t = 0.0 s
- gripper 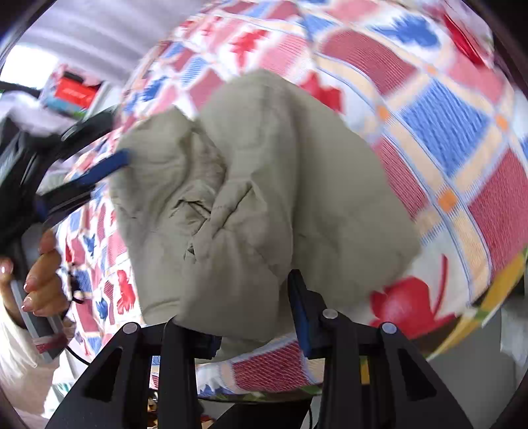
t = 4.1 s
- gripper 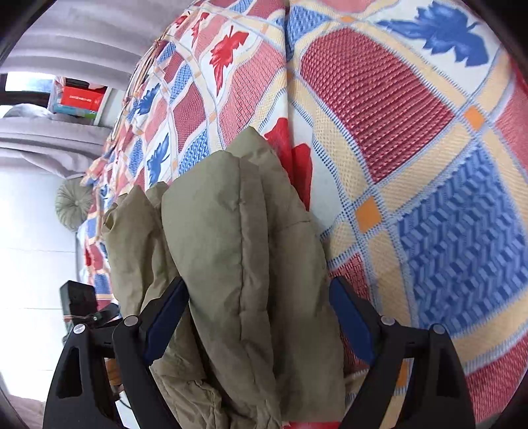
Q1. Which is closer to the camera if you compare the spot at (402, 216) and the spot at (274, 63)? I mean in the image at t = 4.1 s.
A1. The spot at (402, 216).

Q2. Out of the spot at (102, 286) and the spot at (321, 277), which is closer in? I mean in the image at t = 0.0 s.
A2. The spot at (321, 277).

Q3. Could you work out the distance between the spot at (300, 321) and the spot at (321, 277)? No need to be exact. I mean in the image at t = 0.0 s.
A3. 67 mm.

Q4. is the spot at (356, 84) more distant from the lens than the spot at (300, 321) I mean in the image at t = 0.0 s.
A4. Yes.

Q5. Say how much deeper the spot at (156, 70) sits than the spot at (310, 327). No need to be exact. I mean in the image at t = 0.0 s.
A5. 451 mm.

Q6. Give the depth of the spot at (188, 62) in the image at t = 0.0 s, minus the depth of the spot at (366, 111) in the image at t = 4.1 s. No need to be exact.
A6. 340 mm.

